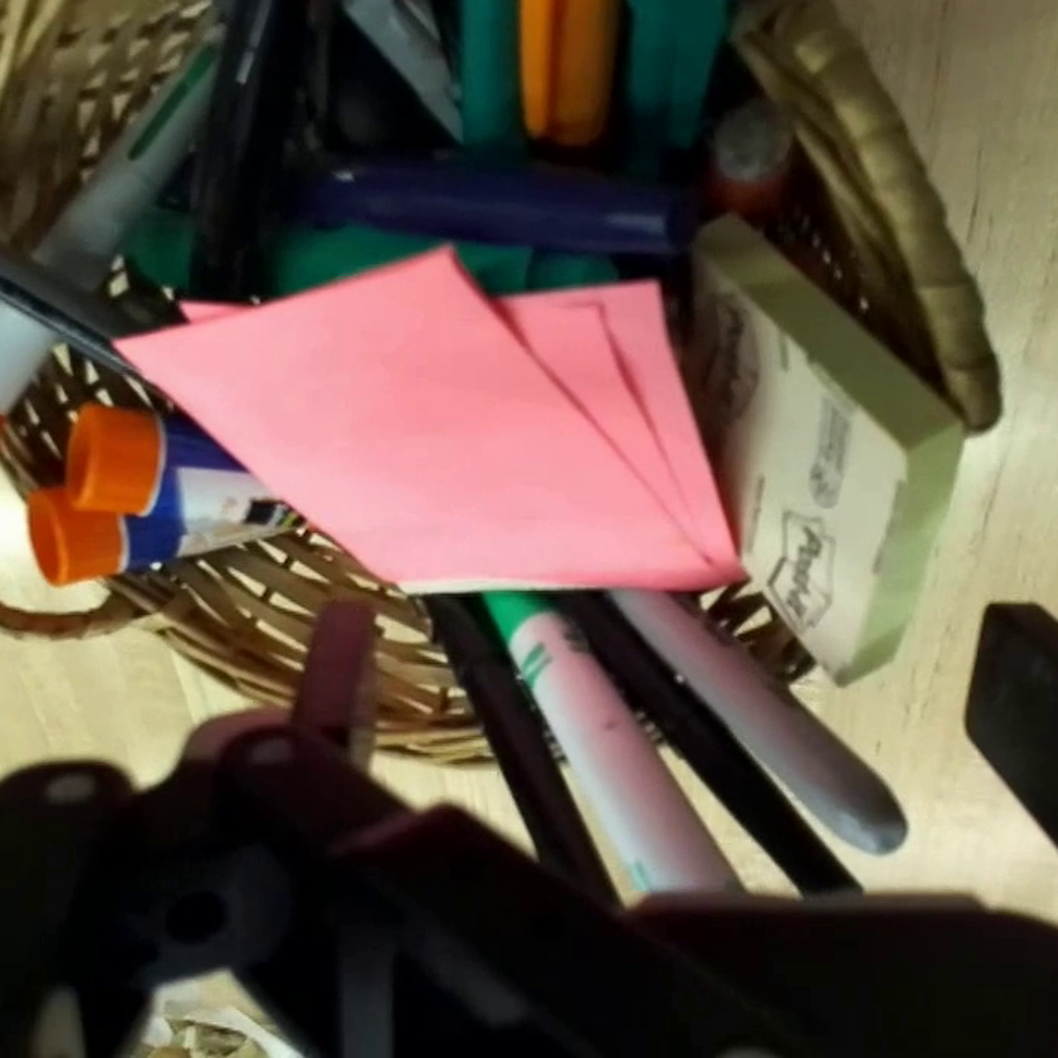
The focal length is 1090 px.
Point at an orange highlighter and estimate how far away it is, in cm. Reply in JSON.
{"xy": [566, 127], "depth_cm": 14.7}
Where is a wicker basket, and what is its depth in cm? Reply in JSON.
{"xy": [61, 52], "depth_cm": 17.6}
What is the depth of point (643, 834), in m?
0.154
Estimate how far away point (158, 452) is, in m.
0.201
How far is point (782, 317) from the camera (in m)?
0.145
